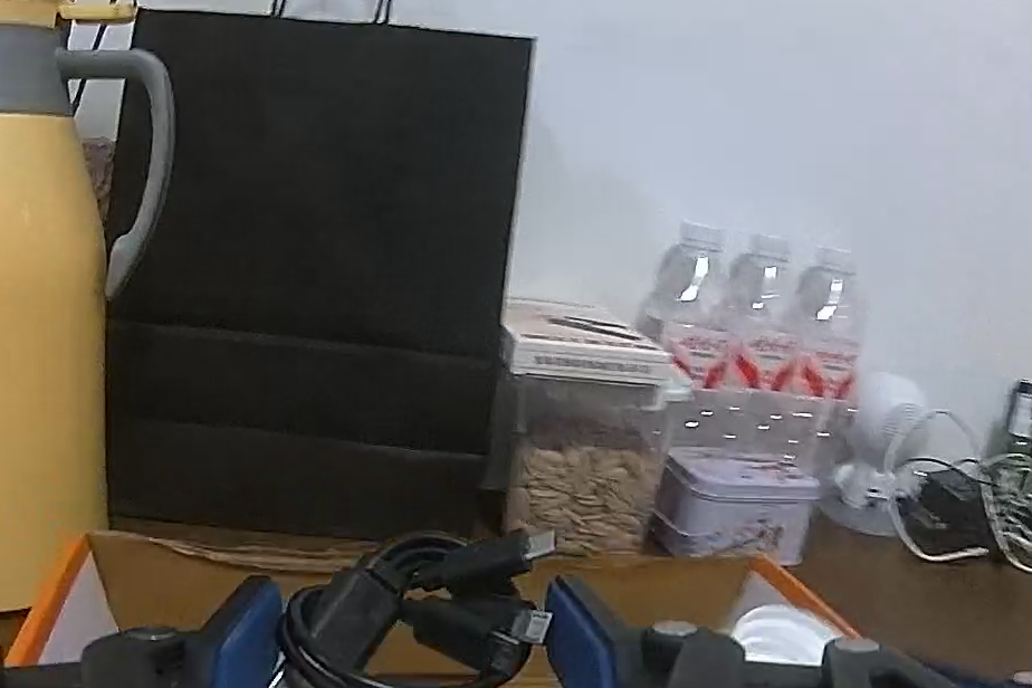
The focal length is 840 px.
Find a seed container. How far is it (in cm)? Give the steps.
Location: (585, 426)
Endpoints: (509, 426), (669, 430)
Size in pixels = √((669 − 509)² + (430 − 426)²) = 160 px
Physical size ≈ 10.7 cm
Distance = focal length × physical size ÷ size in pixels = 840 × 10.7 ÷ 160 = 56.2 cm
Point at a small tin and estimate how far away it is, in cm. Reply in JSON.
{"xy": [736, 522], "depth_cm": 54.2}
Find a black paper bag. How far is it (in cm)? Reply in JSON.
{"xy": [316, 280], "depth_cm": 50.9}
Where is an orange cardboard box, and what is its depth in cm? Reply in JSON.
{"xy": [53, 603], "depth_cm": 28.1}
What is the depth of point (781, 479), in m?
0.55
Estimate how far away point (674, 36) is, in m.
0.59
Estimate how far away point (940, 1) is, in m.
0.59
